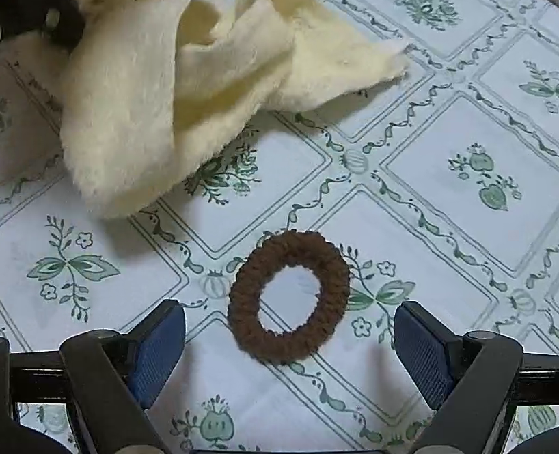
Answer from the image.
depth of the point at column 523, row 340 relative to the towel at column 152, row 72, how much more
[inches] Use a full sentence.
How much farther the point at column 523, row 340 is than the towel at column 152, row 72 from the camera: 1.3 inches.
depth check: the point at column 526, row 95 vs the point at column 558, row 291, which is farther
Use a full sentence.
Of the two, the point at column 526, row 95 and the point at column 558, row 291, the farther is the point at column 526, row 95.
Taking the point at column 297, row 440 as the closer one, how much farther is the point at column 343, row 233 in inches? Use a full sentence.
The point at column 343, row 233 sits deeper in the scene than the point at column 297, row 440, by 1.6 inches.
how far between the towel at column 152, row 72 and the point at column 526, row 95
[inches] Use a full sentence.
As the crow flies, the towel at column 152, row 72 to the point at column 526, row 95 is 8.4 inches.
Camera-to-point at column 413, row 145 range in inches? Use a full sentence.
The camera is separated from the point at column 413, row 145 by 9.7 inches.
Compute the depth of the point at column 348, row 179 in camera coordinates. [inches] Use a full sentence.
Looking through the camera, the point at column 348, row 179 is about 9.3 inches away.
